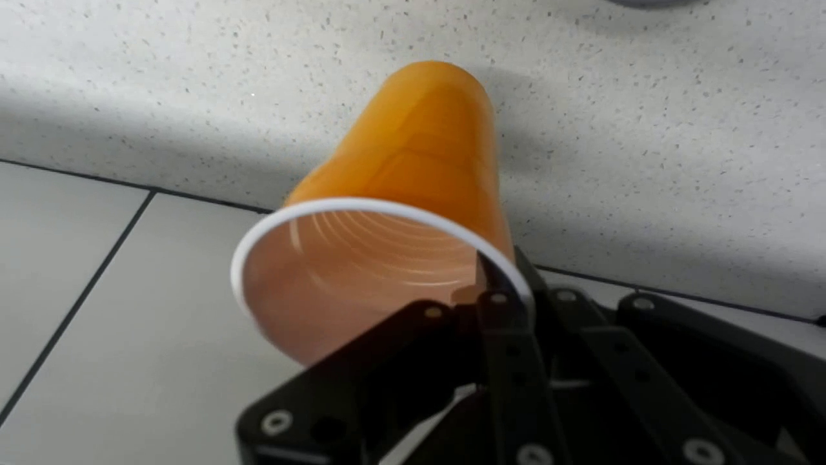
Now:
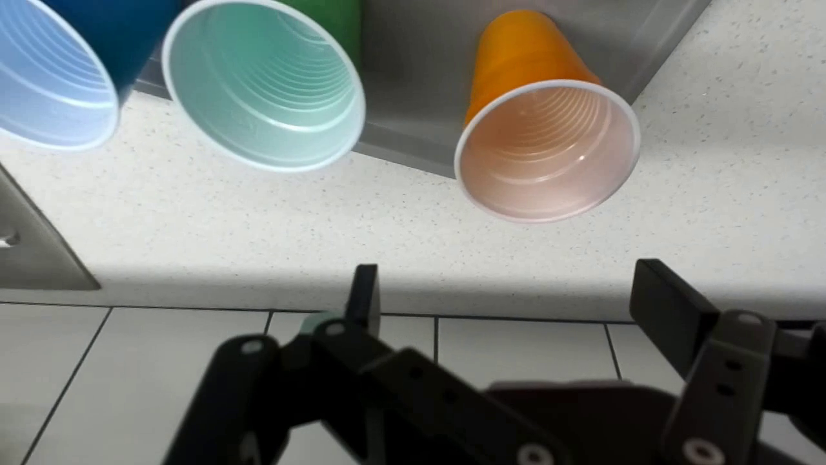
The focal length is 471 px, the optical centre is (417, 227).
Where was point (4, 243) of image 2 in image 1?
out of view
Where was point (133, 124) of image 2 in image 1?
out of view
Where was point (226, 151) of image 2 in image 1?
out of view
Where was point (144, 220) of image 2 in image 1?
out of view
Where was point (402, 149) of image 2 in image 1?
out of view
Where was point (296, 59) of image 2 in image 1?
out of view
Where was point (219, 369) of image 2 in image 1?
on the gripper
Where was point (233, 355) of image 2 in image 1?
on the gripper
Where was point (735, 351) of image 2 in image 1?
on the gripper
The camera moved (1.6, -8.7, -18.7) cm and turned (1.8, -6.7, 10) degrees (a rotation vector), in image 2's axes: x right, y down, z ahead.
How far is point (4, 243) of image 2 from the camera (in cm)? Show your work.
In image 1: out of view, so can't triangulate
Estimated depth ≈ 50.2 cm
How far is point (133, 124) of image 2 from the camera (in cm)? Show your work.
In image 1: out of view, so can't triangulate
Estimated depth ≈ 38.7 cm
